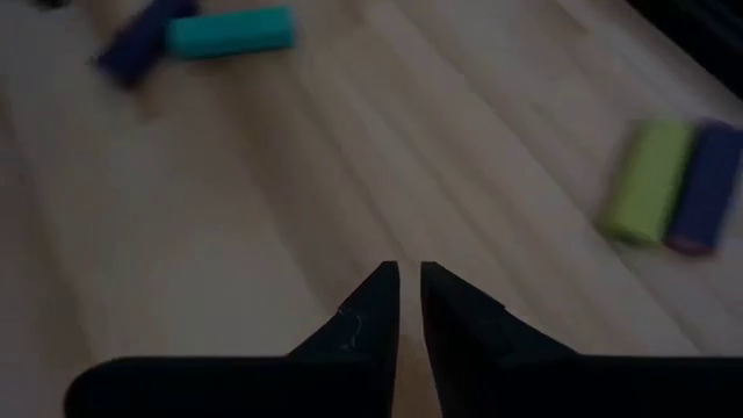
To protect a centred gripper from the purple block at pixel (x=707, y=187), on which side should a bumper pad go, right or left?

Right

To centre the yellow-green block at pixel (x=644, y=179), which direction would be counterproductive to pan, right or left?

Left

Which direction, right or left, would you tug the yellow-green block at pixel (x=644, y=179) to get it nearer the middle of the image?

Left

